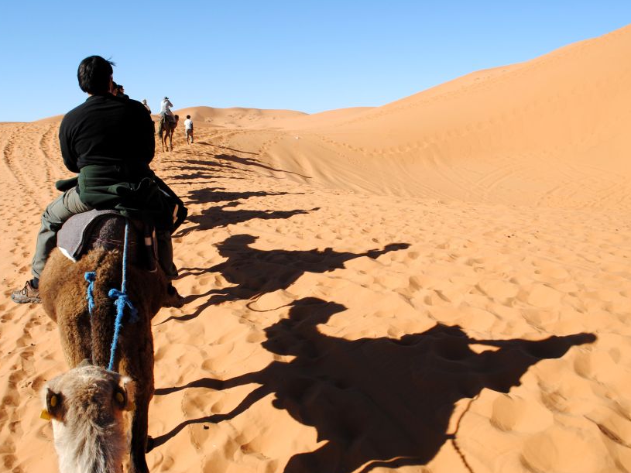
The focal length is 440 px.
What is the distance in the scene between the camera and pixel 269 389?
327 cm

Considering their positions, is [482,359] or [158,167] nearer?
[482,359]

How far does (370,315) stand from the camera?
4280 mm

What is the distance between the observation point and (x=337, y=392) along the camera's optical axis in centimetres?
312

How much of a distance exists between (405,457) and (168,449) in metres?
1.53

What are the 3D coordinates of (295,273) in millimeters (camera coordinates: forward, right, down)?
(5542, -259, 469)

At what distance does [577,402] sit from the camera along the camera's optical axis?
2822 millimetres

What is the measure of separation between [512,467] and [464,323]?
1.70 metres

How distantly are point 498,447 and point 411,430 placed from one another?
49 centimetres

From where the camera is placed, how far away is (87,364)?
2085mm

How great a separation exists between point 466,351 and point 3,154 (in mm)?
22876

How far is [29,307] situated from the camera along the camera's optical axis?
528 cm

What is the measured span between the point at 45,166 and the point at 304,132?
51.4 ft

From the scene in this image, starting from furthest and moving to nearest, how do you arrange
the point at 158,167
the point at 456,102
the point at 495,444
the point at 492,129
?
the point at 456,102 → the point at 492,129 → the point at 158,167 → the point at 495,444

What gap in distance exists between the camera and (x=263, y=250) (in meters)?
6.60

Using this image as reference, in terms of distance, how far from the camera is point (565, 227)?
7.26 m

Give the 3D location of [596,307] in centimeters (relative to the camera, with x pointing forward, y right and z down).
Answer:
(404, 251, 64)

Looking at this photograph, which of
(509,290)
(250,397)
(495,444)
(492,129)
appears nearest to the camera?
(495,444)

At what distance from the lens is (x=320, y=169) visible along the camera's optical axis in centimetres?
1939

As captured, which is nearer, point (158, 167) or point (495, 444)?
point (495, 444)

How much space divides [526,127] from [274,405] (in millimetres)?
25239

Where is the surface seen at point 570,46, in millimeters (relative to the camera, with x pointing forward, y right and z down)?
(44453, 25241, -18925)

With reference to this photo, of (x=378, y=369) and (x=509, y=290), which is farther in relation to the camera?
(x=509, y=290)
